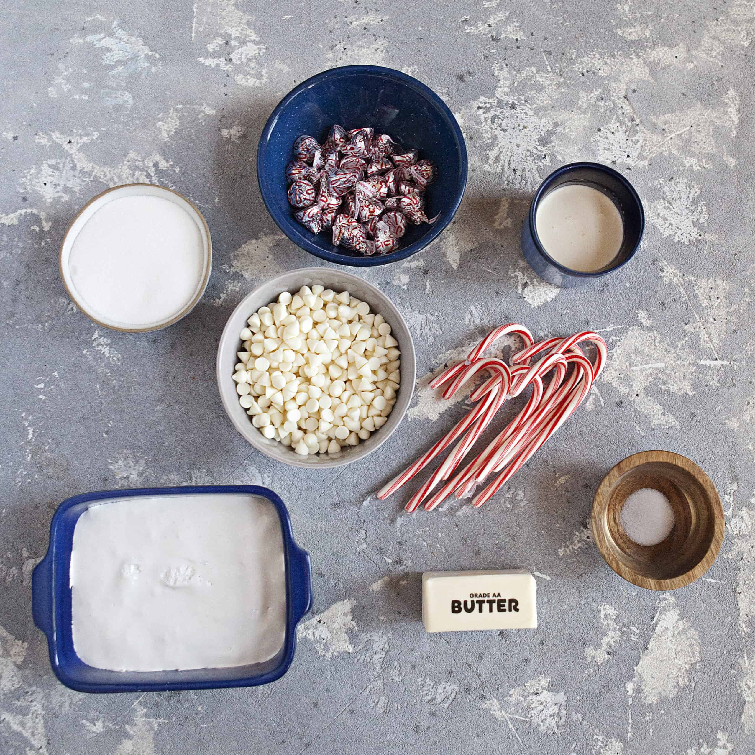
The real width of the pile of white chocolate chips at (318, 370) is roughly 12.0 cm.
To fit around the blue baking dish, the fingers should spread 19.6 cm.
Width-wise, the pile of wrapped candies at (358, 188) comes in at 11.6 cm.
